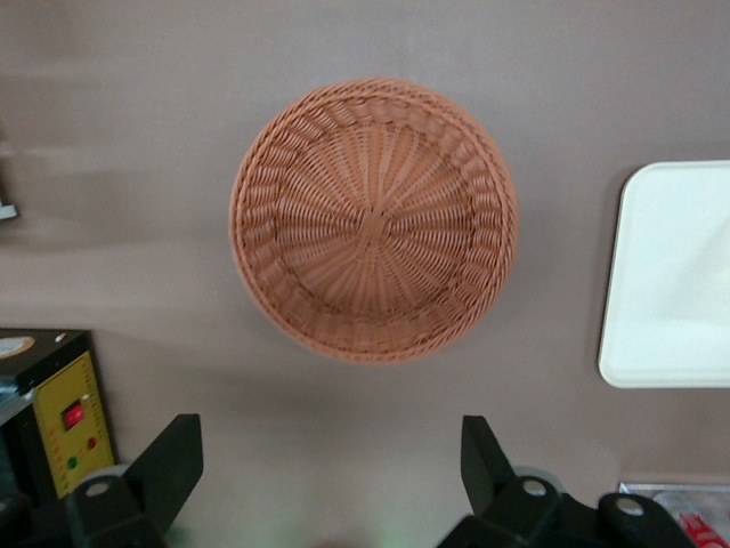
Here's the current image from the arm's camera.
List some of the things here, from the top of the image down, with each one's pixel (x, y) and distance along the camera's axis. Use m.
round wicker basket: [375, 220], 0.487 m
white plastic tray: [666, 323], 0.522 m
black and yellow box: [55, 432], 0.502 m

